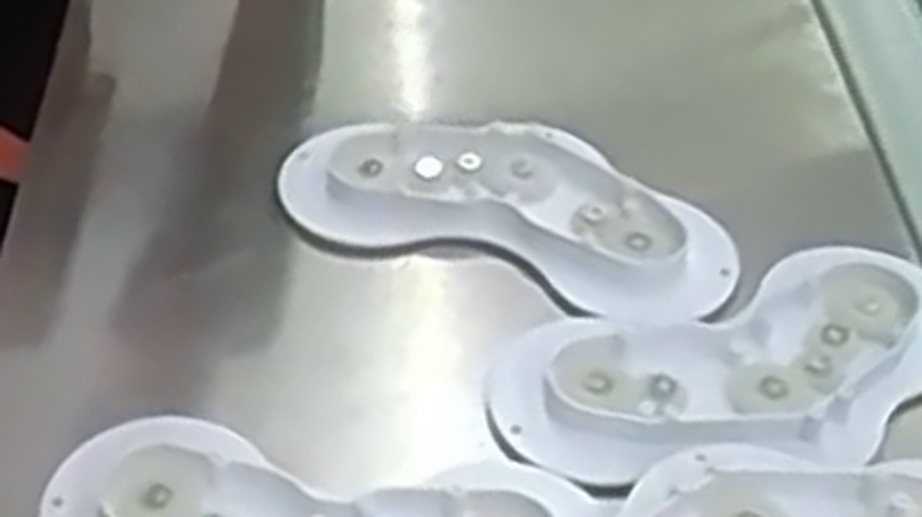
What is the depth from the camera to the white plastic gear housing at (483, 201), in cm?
50.5
